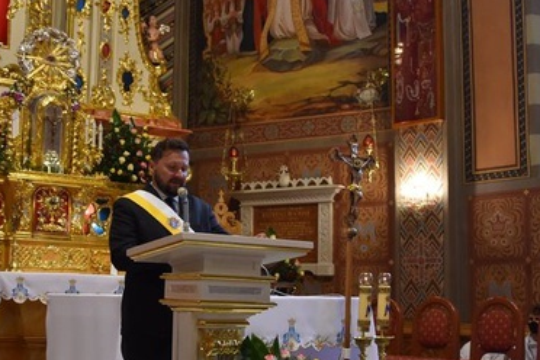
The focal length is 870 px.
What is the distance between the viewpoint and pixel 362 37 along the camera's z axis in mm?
11128

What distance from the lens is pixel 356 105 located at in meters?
11.1

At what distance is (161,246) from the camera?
323cm

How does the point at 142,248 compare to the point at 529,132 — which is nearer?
the point at 142,248

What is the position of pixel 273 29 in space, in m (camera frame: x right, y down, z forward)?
(0.04, -2.02, 11.82)

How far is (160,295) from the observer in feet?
12.4

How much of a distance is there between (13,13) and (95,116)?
1589 mm

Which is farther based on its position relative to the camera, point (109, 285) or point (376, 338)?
point (109, 285)

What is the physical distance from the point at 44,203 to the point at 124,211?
4.91 meters

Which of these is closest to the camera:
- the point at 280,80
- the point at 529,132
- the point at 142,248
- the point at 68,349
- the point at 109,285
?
the point at 142,248

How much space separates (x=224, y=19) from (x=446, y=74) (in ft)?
11.6

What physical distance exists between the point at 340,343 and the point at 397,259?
374cm

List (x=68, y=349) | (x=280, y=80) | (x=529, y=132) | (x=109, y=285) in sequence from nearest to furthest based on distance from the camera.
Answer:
(x=68, y=349) → (x=109, y=285) → (x=529, y=132) → (x=280, y=80)

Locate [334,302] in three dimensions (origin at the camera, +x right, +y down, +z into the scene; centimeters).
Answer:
(49, 94, 675)

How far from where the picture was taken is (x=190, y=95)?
493 inches

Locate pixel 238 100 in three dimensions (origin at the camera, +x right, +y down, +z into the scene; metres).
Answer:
(-0.43, -1.08, 11.98)

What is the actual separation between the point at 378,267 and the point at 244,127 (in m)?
2.76

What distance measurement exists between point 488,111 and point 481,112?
8cm

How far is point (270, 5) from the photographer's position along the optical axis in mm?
11852

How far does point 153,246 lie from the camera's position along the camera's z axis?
130 inches

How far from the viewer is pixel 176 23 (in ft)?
40.8

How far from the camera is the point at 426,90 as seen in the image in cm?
1031
